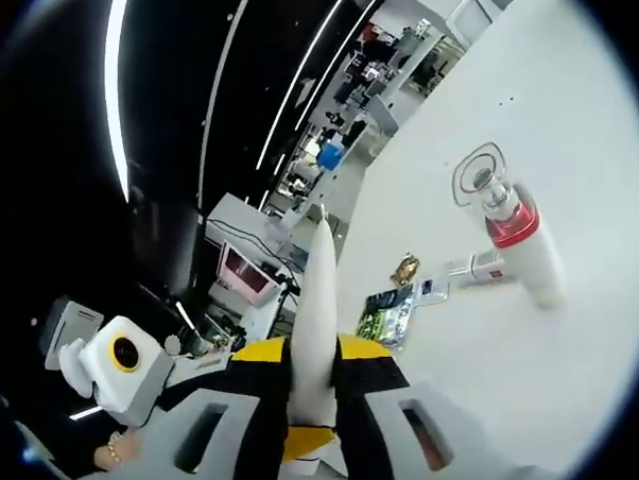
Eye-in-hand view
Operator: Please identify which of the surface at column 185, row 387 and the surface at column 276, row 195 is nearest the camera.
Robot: The surface at column 185, row 387
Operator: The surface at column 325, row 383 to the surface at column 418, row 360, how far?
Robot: 23.2 centimetres
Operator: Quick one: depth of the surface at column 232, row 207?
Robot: 487.8 centimetres
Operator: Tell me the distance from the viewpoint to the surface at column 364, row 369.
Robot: 7.7 centimetres
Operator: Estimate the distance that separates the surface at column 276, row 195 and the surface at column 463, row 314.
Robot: 579.8 centimetres
